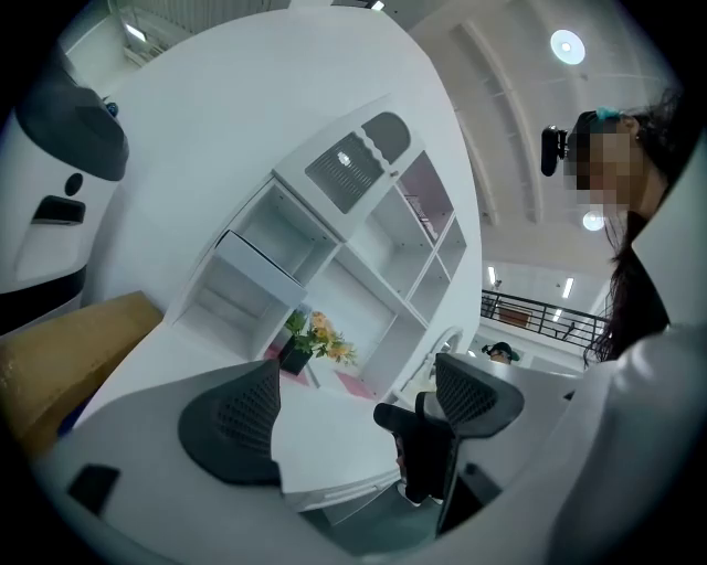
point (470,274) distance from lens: 165cm
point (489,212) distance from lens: 426cm
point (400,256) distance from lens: 95cm
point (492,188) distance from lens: 370cm
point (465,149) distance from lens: 135cm
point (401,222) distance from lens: 79cm
